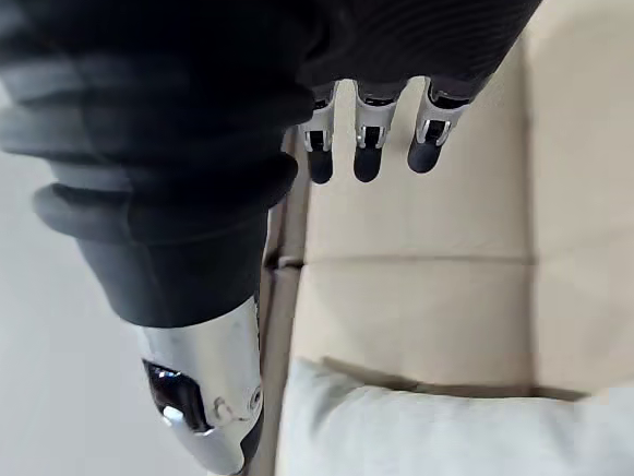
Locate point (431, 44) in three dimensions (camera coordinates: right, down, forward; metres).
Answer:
(0.025, -0.043, 0.073)

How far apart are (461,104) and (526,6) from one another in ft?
0.23

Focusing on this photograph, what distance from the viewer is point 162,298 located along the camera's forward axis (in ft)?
0.20

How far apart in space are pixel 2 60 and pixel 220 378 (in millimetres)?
65

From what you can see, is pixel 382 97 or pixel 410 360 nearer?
pixel 382 97

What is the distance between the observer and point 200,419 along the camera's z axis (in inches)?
2.94

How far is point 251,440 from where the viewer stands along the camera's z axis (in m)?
0.09

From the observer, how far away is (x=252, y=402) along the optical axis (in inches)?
3.18

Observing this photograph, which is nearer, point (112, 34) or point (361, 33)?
point (112, 34)

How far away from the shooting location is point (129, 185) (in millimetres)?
51

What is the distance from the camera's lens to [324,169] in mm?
195

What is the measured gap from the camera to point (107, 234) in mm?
55

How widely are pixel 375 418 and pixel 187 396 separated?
30.4 cm

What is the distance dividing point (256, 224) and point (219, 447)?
0.192 feet

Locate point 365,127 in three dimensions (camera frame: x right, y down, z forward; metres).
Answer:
(0.025, -0.058, 0.173)

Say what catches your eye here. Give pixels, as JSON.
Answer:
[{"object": "cushion", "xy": [471, 438]}]

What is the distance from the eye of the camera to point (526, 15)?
72 mm

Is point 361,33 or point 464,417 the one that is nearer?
point 361,33
